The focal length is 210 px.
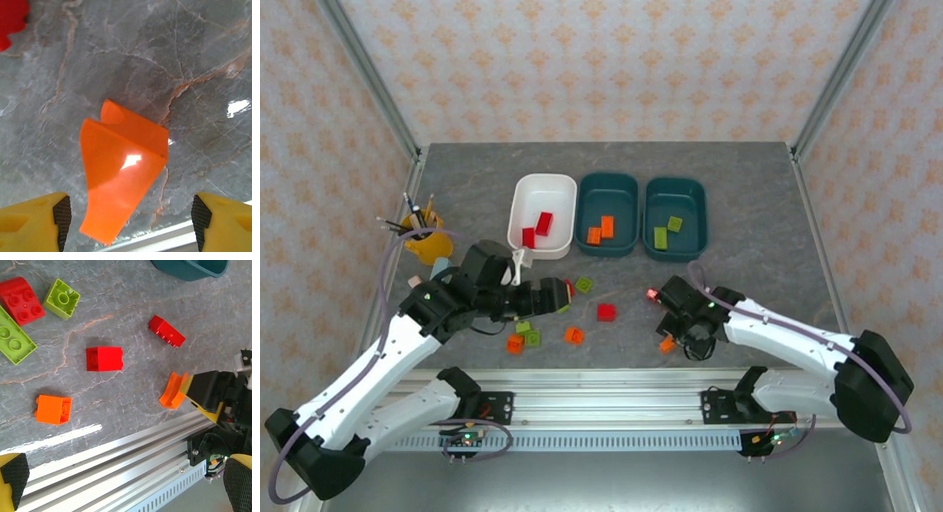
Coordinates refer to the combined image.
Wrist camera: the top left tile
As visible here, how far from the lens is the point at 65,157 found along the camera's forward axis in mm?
133

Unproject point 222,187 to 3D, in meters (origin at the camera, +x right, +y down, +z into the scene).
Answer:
(0.057, 0.036, 0.118)

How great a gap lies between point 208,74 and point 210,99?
0.041 ft

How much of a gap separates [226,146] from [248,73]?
0.127ft

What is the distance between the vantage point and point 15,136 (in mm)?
135

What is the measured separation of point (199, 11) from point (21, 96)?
4.14 inches

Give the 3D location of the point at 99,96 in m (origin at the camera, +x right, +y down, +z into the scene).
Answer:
(-0.014, -0.016, 0.112)

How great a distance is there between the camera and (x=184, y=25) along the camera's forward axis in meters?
0.090

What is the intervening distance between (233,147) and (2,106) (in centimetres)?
13.7

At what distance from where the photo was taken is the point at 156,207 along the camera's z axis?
134 millimetres

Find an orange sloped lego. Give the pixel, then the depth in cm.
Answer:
(123, 178), 9.0 cm

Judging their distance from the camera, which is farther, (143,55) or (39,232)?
(143,55)

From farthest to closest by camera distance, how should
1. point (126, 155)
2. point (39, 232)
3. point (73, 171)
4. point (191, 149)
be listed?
point (73, 171), point (191, 149), point (126, 155), point (39, 232)

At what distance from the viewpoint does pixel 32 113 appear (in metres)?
0.125

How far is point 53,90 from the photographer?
11.6 centimetres

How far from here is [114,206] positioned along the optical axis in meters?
0.098

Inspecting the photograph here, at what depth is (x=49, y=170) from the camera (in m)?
0.140

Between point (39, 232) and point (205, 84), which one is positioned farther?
point (205, 84)
